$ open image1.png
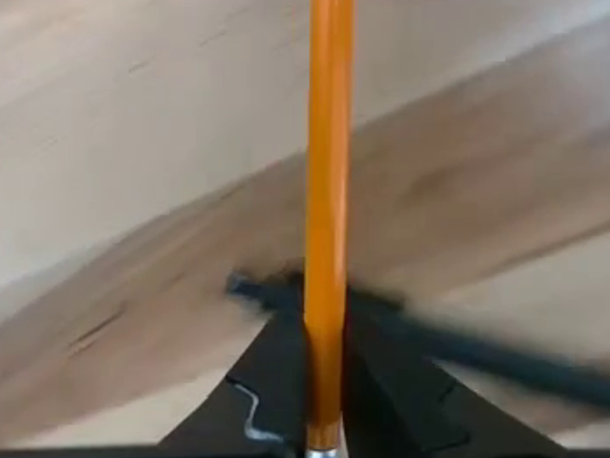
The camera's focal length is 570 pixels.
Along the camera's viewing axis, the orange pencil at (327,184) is 3.6 inches out.
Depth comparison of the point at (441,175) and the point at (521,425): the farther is the point at (441,175).
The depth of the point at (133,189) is 5.6 inches.
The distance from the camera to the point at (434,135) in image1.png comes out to 5.0 inches.
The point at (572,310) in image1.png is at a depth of 5.2 inches.
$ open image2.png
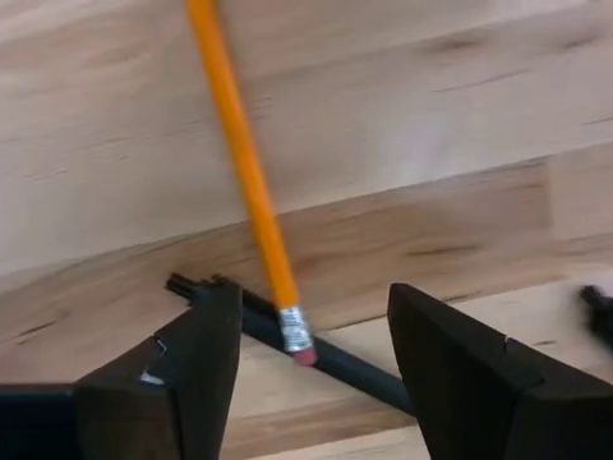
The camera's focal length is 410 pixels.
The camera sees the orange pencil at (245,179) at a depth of 5.1 inches.
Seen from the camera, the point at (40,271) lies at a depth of 5.3 inches.
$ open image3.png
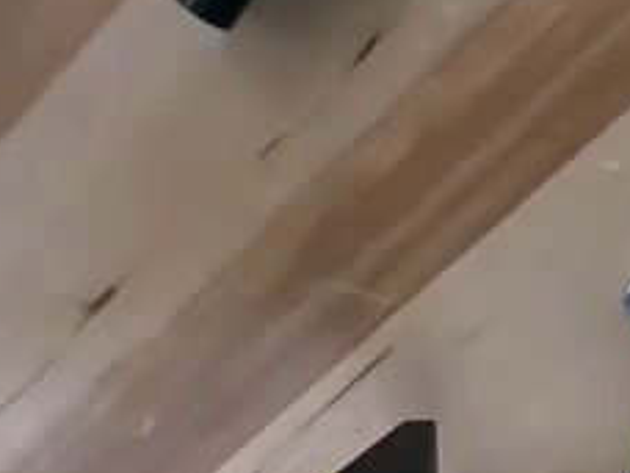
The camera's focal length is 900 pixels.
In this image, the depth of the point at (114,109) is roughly 4.1 inches.
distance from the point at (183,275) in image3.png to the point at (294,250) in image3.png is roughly 0.5 inches
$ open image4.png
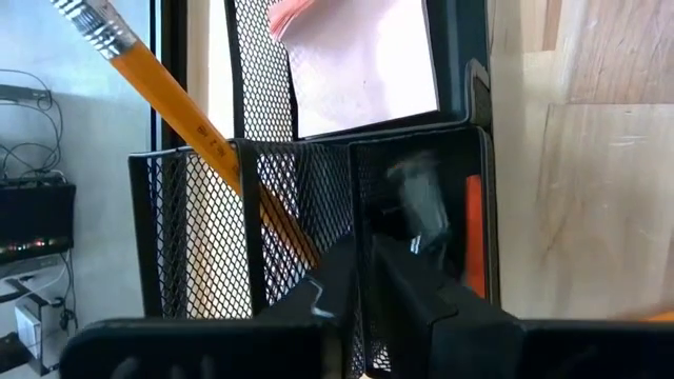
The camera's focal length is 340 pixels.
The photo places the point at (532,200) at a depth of 5.6 inches.
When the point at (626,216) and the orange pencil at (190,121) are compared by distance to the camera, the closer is the orange pencil at (190,121).
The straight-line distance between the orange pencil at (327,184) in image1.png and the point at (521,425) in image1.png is 1.8 inches.
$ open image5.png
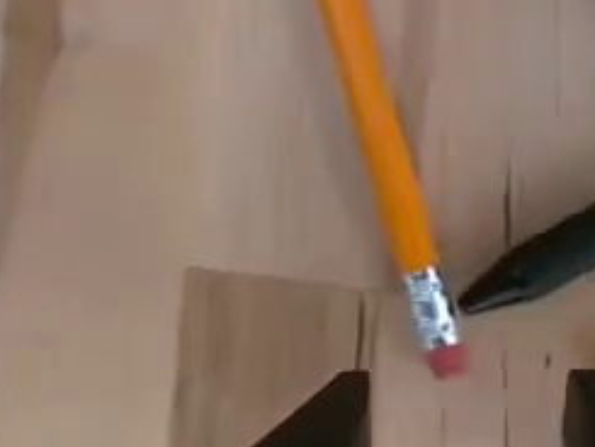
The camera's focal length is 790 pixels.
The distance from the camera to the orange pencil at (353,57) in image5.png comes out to 5.6 inches.
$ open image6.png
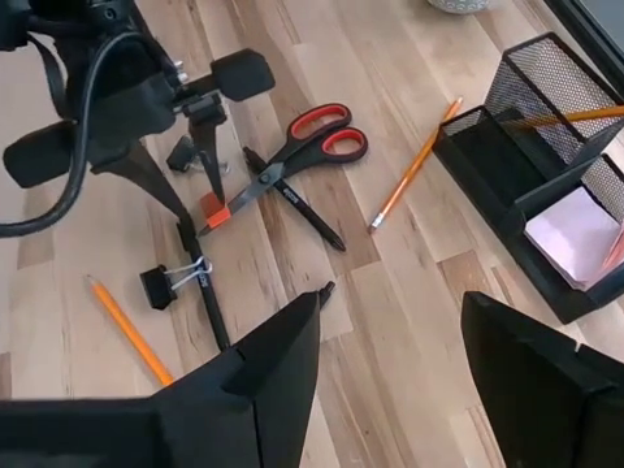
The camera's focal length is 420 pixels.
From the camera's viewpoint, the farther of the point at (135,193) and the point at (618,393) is the point at (135,193).
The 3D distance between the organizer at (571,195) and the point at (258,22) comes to 15.2 inches.
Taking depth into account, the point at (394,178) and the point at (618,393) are 13.9 inches apart.
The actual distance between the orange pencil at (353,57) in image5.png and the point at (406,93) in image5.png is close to 0.5 inches.
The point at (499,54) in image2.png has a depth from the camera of 5.2 inches.
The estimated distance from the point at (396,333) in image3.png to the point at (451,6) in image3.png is 1.5 inches.
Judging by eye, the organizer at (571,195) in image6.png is 13.9 inches from the camera.
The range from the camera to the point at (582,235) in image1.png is 5.0 inches.
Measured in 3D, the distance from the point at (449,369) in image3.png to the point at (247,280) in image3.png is 1.1 inches.
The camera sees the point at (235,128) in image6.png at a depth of 17.1 inches.
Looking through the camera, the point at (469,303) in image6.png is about 3.9 inches away.
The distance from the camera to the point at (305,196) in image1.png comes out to 5.3 inches.
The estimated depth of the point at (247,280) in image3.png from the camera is 4.3 inches.
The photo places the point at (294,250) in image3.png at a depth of 4.2 inches.
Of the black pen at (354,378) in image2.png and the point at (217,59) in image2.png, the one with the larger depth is the black pen at (354,378) in image2.png.
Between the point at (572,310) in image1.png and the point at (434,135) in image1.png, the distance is 2.0 inches.
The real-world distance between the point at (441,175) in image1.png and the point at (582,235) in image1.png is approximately 1.3 inches.
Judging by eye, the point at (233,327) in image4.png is 1.4 inches from the camera.
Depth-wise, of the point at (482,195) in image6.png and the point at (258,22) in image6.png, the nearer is the point at (482,195) in image6.png.
